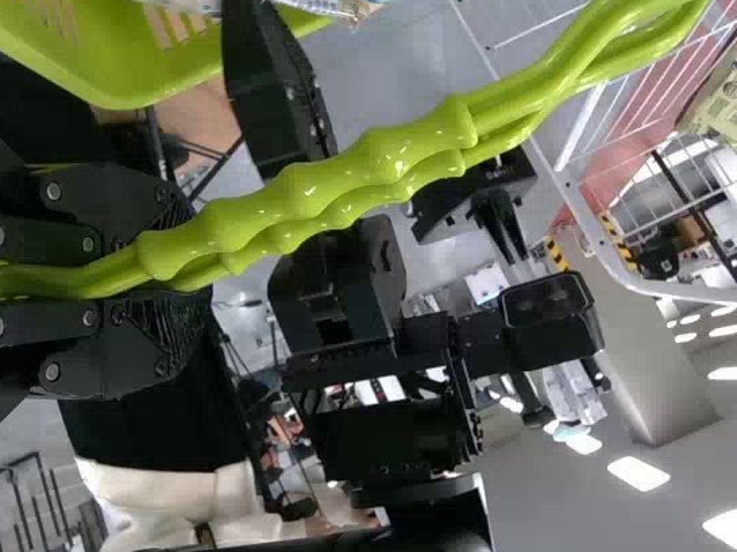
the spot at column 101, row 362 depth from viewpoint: 0.166 m.
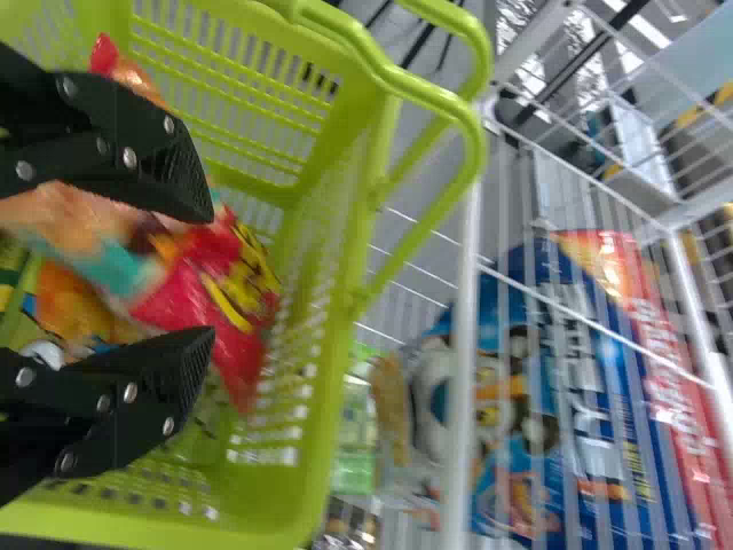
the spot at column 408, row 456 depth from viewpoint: 0.440 m.
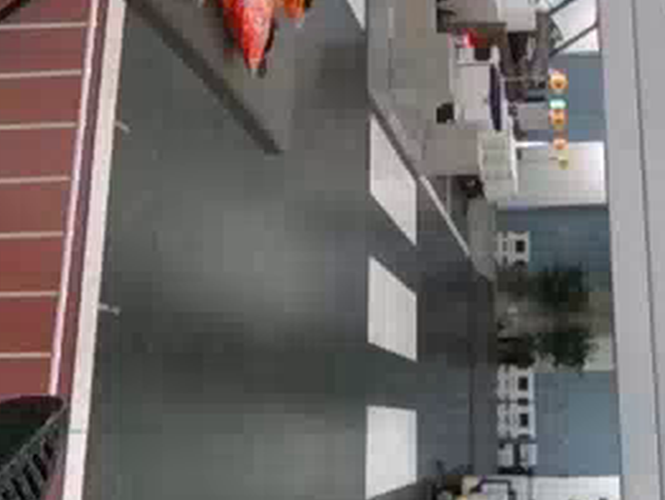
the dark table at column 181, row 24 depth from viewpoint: 1.342 m.
